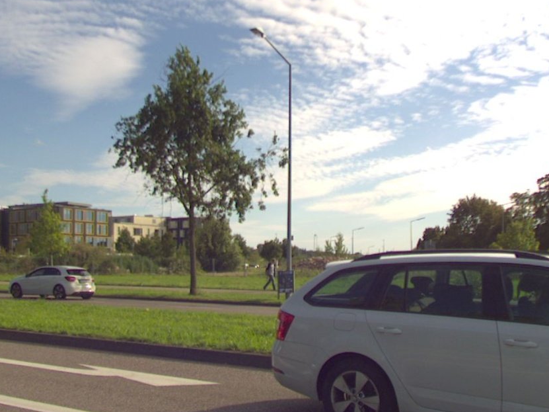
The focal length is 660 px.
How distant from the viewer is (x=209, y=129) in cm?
2720

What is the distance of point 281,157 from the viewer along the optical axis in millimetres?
29275

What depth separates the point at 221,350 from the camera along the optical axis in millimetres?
8909

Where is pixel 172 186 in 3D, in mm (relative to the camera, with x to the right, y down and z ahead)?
(-4794, -890, 30791)

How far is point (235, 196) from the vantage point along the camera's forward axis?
96.9ft

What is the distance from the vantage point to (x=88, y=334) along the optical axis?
35.1 ft

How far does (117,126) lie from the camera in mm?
27742

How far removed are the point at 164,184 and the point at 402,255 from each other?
83.7ft

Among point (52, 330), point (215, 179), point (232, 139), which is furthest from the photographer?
point (232, 139)

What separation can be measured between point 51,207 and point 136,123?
25.4ft

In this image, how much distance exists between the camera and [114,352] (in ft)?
32.2

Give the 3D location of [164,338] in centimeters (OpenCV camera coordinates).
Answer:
(-169, 197, 990)

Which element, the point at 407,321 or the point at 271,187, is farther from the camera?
the point at 271,187

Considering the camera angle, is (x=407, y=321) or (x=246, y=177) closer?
(x=407, y=321)

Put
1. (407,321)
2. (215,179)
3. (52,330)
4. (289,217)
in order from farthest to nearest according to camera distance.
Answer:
(215,179) > (289,217) > (52,330) > (407,321)

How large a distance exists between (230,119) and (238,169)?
2.16 metres

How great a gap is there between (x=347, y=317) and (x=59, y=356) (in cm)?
591

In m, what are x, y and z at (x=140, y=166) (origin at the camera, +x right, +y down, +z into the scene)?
(-6.36, -1.82, 30.91)

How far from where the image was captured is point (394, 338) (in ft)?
16.5

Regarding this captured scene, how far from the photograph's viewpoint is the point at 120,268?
76.7 m

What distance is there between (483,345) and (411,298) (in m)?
1.19

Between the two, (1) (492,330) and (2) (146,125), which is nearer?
(1) (492,330)

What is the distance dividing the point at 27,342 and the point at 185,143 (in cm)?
1708
